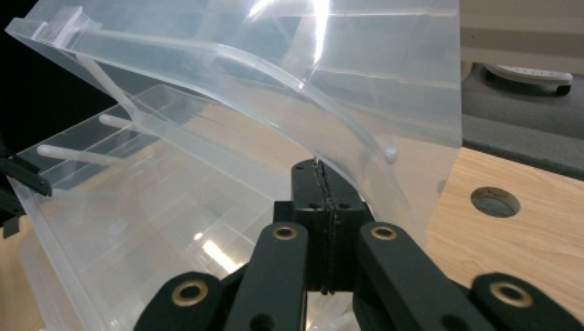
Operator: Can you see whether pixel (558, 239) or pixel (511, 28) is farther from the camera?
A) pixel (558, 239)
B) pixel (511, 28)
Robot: B
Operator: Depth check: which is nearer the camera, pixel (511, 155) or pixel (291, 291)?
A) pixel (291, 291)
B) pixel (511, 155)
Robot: A
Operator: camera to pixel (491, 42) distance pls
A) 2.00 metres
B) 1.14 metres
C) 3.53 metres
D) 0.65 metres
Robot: B
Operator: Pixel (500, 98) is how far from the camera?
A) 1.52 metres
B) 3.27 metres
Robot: A
